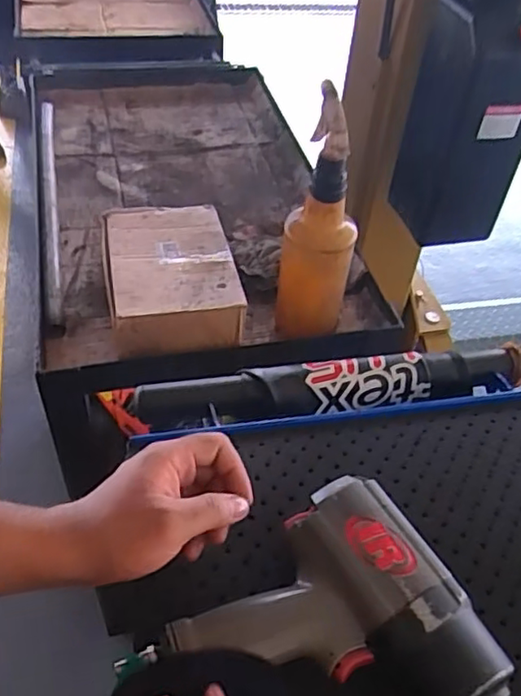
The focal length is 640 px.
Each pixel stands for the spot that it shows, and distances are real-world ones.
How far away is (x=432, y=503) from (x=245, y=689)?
21.0 centimetres

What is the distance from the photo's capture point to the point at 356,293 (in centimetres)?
93.1

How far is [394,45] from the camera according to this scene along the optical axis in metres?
1.309

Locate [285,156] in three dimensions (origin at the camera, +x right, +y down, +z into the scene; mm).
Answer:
(45, -347, 1183)

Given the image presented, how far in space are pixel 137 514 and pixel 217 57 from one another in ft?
4.381

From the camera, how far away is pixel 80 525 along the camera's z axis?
373 mm

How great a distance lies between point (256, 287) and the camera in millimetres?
910

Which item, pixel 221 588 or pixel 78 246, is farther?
pixel 78 246

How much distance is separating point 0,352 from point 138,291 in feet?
4.352

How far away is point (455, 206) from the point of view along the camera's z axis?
1.270m

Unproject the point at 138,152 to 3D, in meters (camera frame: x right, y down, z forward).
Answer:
(-0.221, -0.352, 1.178)

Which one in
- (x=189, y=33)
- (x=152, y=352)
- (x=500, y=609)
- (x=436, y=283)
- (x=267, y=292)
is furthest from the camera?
(x=436, y=283)

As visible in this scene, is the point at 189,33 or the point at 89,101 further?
the point at 189,33

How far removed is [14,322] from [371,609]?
187.3 centimetres

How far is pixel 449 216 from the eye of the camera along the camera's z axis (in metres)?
1.279

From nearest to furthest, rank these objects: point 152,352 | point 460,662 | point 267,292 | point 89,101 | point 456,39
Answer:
point 460,662
point 152,352
point 267,292
point 456,39
point 89,101

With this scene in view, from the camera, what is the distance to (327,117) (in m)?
0.690

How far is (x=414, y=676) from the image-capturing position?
364 mm

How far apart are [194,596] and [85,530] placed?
115 millimetres

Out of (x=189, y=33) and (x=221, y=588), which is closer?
(x=221, y=588)

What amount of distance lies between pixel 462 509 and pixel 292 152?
2.818 feet

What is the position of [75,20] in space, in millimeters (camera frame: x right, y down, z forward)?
(-453, -797, 1607)

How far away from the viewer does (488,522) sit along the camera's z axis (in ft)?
1.592
